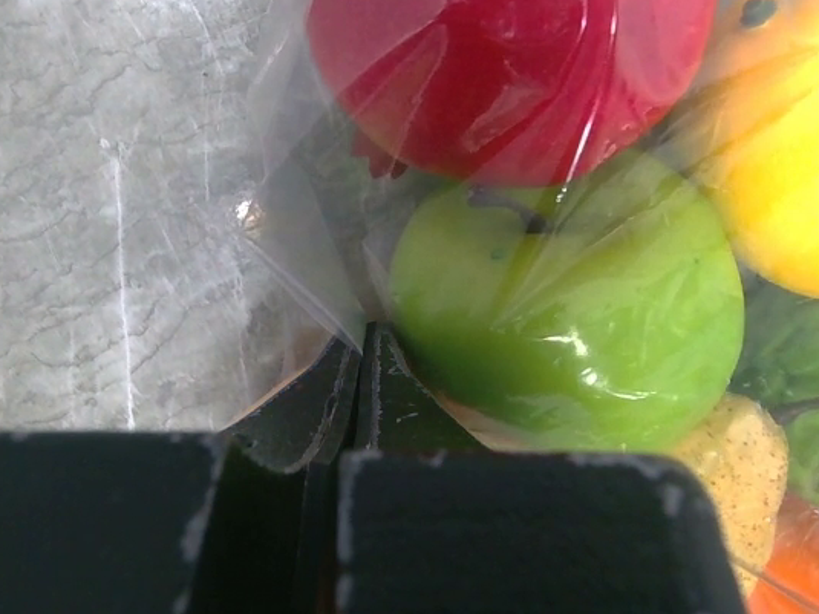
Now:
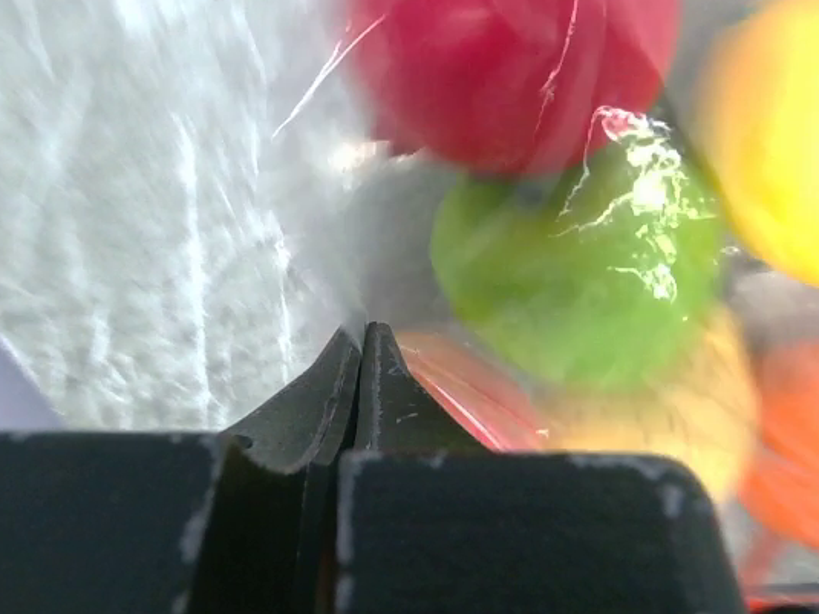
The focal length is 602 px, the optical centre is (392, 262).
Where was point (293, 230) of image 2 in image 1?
[253, 275]
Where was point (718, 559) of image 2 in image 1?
on the gripper
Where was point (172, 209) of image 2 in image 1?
[91, 255]
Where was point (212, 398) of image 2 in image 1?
hidden
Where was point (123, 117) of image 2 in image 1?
[24, 133]
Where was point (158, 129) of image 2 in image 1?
[74, 149]
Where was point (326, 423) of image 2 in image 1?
on the gripper
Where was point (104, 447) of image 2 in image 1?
on the gripper
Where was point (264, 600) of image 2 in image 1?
on the gripper
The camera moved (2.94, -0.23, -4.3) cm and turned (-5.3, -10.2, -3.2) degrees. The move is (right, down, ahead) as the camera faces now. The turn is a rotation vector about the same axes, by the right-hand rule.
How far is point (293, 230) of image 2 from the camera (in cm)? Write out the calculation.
Same point in image 1: (253, 275)
Lens distortion: small
Without the rotation = (253, 275) rotated by (5.3, 10.2, 3.2) degrees = (363, 215)
Shift in x = 363 - 293 = 70 px
Pixels from centre = 363 - 392 = -29 px
Depth = (focal length * move right - pixels from centre * move ahead) / shift = (602 * 2.94 - (-29) * (-4.3)) / 70 = (1769.88 - 124.7) / 70 = 1645.18 / 70 = 23.5 cm
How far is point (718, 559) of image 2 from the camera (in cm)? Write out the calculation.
Same point in image 1: it moves with the camera, so can't triangulate
Estimated depth: about 3.1 cm
